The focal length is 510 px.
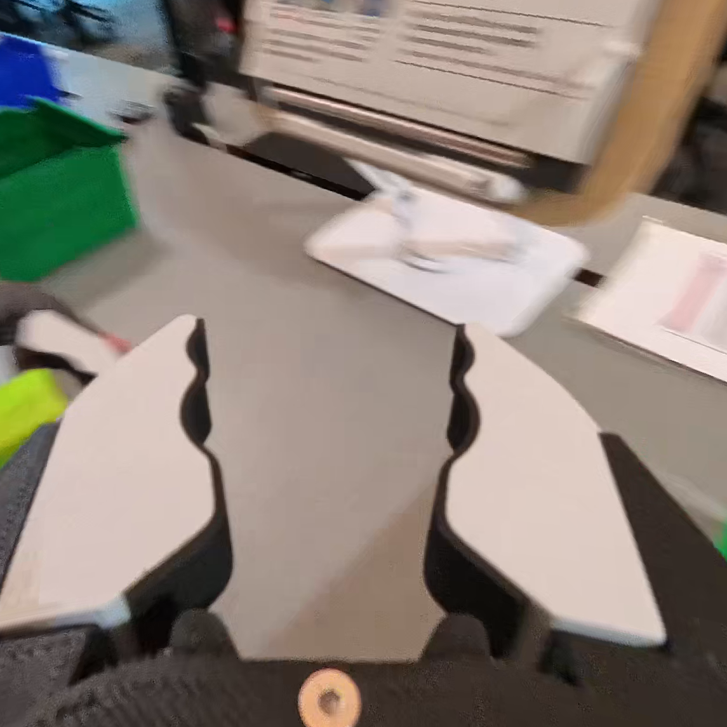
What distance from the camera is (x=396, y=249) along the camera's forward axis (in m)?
0.507

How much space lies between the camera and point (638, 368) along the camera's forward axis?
39.4cm

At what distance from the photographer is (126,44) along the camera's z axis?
3658mm

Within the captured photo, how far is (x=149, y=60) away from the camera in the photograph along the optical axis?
3.409 meters

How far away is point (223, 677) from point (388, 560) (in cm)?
26.4

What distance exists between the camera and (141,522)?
7.2cm

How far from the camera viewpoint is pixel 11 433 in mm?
220

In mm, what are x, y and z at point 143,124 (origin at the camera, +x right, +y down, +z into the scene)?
(-348, -377, 773)

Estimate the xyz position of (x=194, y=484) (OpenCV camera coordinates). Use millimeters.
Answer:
(-26, 19, 78)

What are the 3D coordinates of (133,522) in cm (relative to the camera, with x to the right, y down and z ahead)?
(-3.3, 2.3, 7.2)

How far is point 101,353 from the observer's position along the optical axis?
0.296 metres

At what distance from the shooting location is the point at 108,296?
0.482 meters

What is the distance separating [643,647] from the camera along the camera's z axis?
0.208 ft
